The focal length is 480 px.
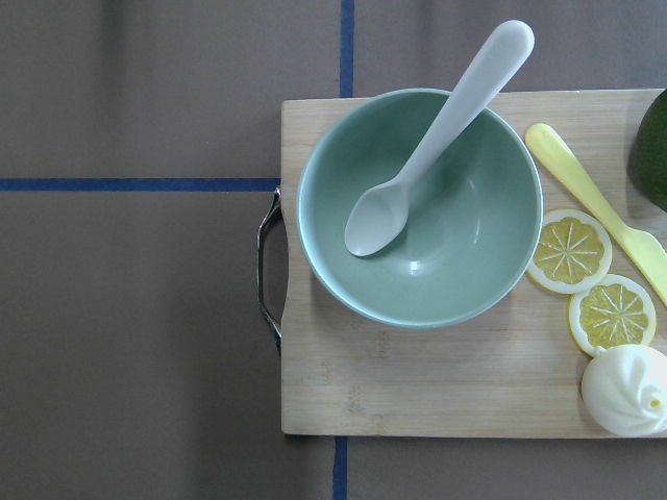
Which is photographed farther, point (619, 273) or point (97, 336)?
point (97, 336)

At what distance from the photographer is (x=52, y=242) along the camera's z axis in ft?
1.223

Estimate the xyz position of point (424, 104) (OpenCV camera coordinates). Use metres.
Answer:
(0.053, -0.085, 0.284)

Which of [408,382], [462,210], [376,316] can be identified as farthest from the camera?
[408,382]

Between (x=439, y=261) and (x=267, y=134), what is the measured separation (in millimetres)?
162

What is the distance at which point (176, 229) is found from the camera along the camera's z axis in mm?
367

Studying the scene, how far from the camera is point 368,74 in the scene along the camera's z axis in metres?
0.365

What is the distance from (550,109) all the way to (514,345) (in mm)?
168

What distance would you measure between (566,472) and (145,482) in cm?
30.5

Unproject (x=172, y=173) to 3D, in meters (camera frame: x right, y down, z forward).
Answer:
(-0.125, -0.058, 0.370)

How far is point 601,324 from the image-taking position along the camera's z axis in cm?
32.7

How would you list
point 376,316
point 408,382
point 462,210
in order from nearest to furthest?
point 376,316 < point 462,210 < point 408,382

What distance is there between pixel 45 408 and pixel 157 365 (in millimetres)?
94

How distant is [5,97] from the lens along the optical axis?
1.252 feet

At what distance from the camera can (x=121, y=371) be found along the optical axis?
0.364m

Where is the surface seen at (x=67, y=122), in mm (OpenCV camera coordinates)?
(-210, -99, 378)

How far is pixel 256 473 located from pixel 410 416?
0.121 meters

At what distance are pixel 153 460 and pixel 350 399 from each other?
0.156 metres

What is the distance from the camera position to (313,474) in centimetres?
35.0

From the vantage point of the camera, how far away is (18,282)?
1.222 ft

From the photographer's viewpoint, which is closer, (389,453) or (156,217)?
(389,453)

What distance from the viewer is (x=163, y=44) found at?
1.236ft

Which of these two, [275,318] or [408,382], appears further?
[275,318]
